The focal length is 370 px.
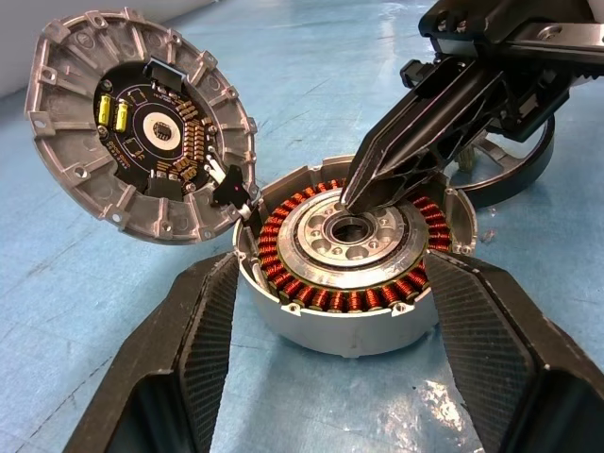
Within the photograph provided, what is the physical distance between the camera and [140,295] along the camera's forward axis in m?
0.183

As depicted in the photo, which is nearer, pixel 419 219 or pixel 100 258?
pixel 419 219

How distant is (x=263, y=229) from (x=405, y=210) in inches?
2.36

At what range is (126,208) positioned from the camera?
0.404ft

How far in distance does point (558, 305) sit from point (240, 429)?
128mm

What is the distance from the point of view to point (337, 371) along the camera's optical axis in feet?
0.454

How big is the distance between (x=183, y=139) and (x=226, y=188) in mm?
26

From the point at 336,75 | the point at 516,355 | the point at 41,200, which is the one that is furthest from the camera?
the point at 336,75

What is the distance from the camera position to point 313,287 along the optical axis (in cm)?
13.4

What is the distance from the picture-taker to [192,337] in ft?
0.223

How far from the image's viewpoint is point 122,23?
0.134 metres

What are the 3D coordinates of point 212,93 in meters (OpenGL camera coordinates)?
(-0.039, 0.060, -0.160)

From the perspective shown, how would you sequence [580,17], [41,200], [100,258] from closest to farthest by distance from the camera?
[580,17], [100,258], [41,200]

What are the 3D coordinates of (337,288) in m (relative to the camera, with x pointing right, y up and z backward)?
(0.012, -0.020, -0.130)

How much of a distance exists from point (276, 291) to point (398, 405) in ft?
0.189

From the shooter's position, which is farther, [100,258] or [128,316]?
[100,258]

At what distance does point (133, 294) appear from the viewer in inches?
7.26

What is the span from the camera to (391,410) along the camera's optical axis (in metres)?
0.125

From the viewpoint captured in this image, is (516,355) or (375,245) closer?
(516,355)

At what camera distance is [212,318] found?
0.079 meters

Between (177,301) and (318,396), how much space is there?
8.0 cm

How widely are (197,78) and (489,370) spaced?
14.7 centimetres

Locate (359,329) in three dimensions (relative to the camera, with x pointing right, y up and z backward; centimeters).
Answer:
(1.8, -3.2, -11.8)
